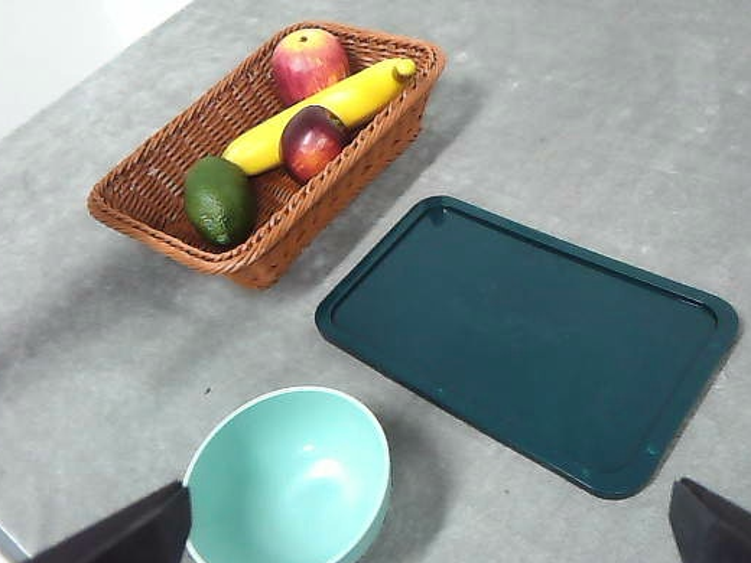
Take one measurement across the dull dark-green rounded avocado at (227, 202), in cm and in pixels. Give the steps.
True span ≈ 5.6 cm
Opposite edges: (184, 202), (256, 202)
Span in the image = 256 - 184 = 72 px
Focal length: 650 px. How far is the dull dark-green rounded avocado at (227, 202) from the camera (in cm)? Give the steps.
Distance from the camera = focal length * true span / span in the image = 650 * 5.6 / 72 = 50.6 cm
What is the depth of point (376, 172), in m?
0.566
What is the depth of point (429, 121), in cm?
61.5
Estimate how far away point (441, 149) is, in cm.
58.7
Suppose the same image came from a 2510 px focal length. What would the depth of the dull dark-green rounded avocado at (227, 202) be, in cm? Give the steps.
Distance from the camera = focal length * true span / span in the image = 2510 * 5.6 / 72 = 195.2 cm
